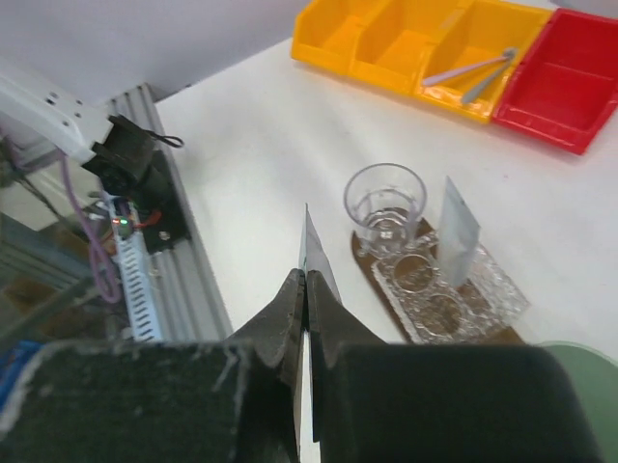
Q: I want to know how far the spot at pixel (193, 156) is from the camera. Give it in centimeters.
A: 63.2 cm.
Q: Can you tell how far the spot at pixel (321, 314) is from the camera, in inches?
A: 3.8 in.
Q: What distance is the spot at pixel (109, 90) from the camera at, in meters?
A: 0.748 m.
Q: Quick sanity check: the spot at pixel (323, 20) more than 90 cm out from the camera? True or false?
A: False.
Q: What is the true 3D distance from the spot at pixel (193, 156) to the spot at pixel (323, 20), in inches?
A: 13.3 in.
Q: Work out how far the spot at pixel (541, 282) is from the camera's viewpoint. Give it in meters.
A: 0.425 m.
